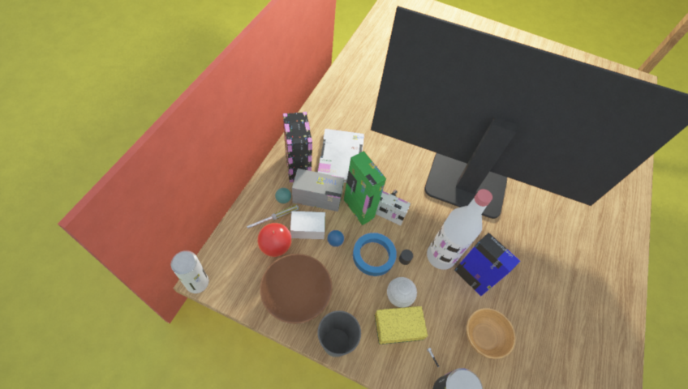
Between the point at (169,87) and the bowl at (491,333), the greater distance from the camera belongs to the point at (169,87).
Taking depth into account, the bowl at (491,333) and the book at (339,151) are 619 mm apart.
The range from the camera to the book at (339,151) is 1197 mm.
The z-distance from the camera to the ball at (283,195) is 1076 mm.
